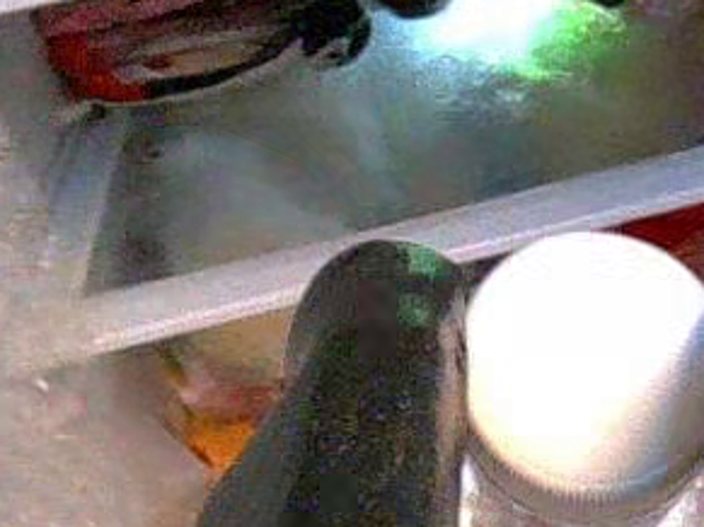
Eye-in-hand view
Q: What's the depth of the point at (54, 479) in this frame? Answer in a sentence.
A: The range from the camera to the point at (54, 479) is 32.6 centimetres.
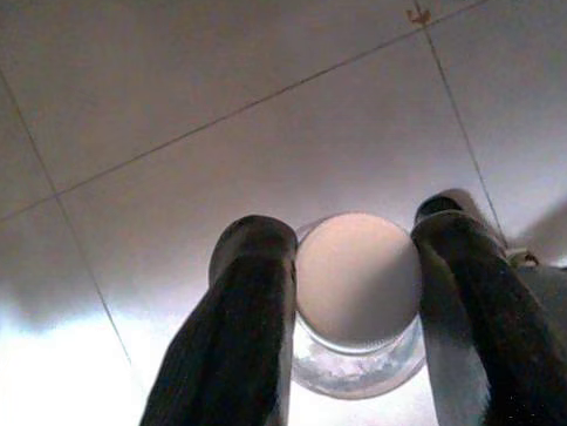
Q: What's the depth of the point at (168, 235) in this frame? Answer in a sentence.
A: The range from the camera to the point at (168, 235) is 68.8 centimetres.
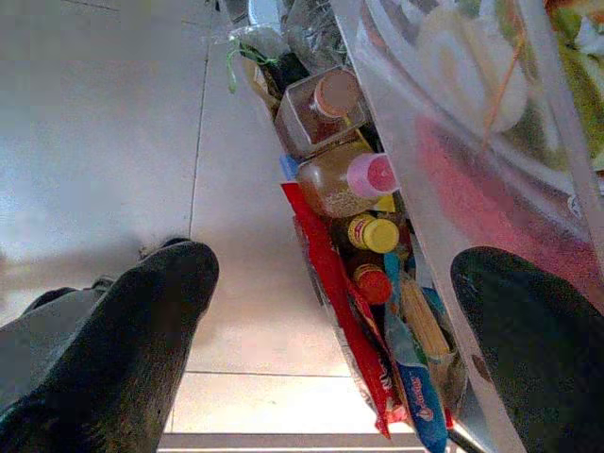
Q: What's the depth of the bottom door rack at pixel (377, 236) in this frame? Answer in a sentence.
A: The range from the camera to the bottom door rack at pixel (377, 236) is 38.1 centimetres.
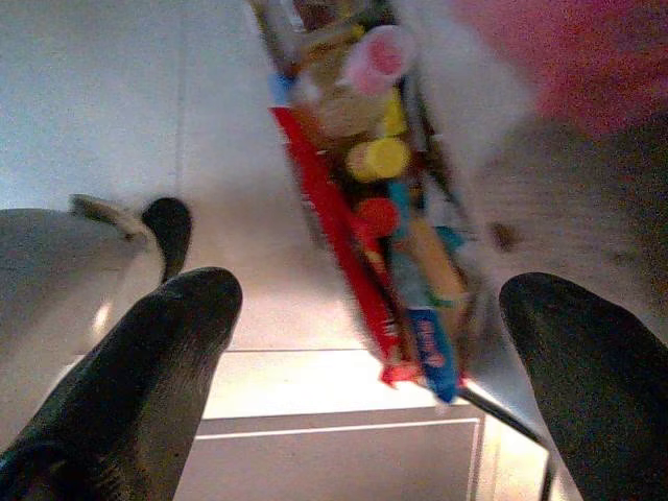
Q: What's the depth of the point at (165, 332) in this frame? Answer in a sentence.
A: The range from the camera to the point at (165, 332) is 6.9 centimetres.
